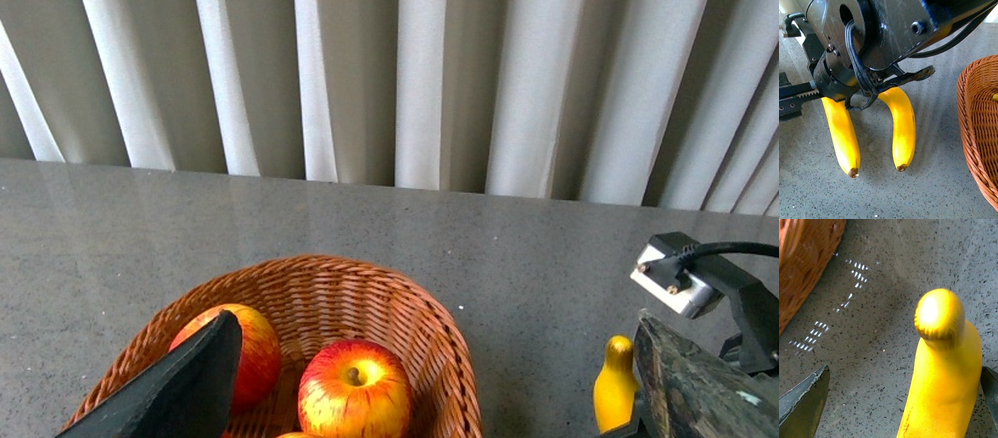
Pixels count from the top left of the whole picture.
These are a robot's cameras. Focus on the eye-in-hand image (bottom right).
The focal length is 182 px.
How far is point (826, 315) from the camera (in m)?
0.172
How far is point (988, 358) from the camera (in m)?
0.129
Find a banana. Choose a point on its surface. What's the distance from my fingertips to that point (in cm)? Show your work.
Where the fingertips would meet: at (904, 371), depth ~ 10.0 cm
Banana: at (945, 374), depth ~ 7.9 cm
Forward = object depth - fingertip depth = 7.9 - 10.0 = -2.1 cm
Right of the fingertips ~ 1.6 cm
Down from the fingertips ~ -0.3 cm
Straight-line distance = sqrt(forward**2 + right**2 + down**2) = sqrt((-2.1)**2 + 1.6**2 + (-0.3)**2) = 2.7 cm
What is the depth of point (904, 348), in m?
0.147
